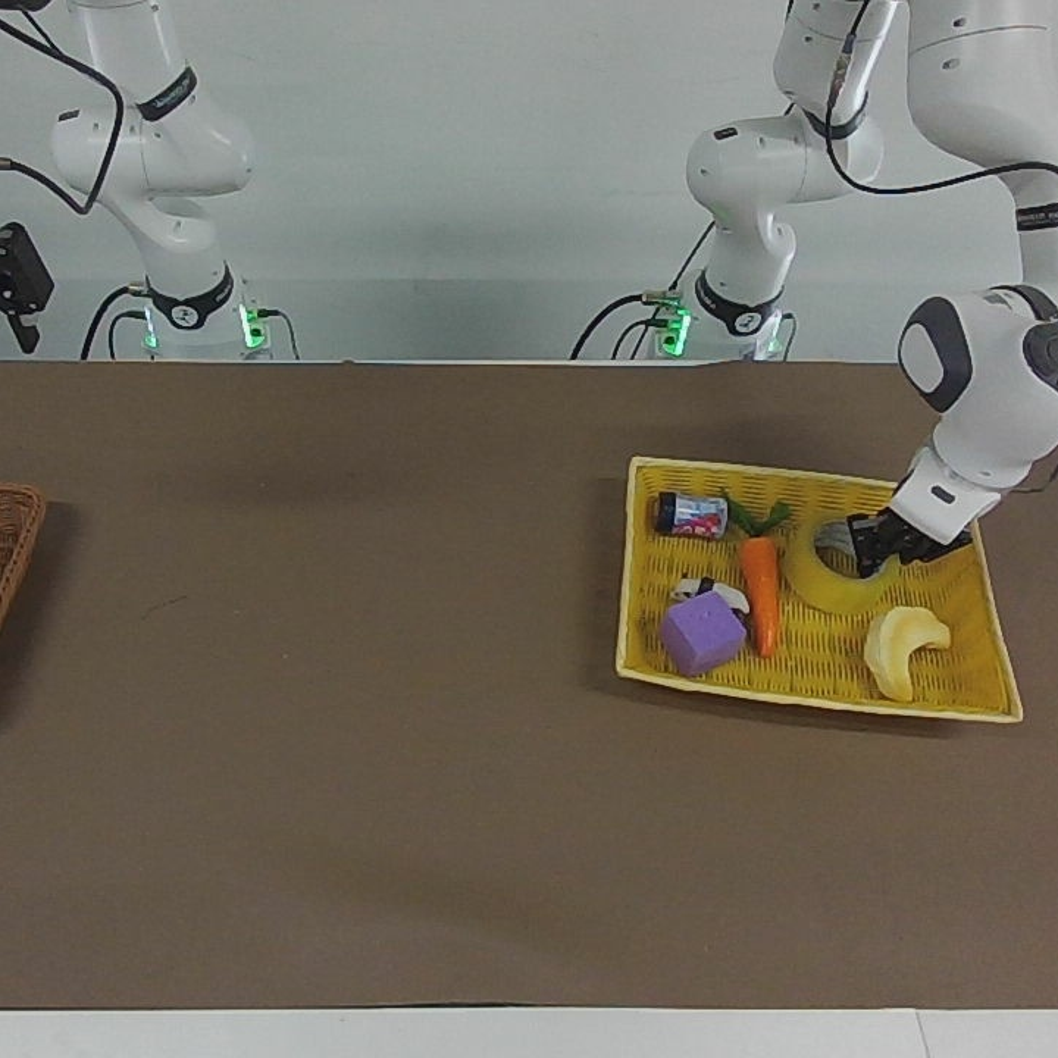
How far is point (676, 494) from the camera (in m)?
1.05
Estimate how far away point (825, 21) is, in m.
0.97
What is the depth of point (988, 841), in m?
0.87
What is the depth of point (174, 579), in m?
1.03
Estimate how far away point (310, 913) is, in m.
0.82
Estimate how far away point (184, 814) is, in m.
0.88
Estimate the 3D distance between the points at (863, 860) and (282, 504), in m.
0.73
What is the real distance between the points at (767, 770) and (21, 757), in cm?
75.2
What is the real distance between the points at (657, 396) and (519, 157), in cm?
71.5
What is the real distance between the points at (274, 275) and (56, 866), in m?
1.36
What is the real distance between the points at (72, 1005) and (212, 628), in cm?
37.9
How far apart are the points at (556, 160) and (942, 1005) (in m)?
1.45
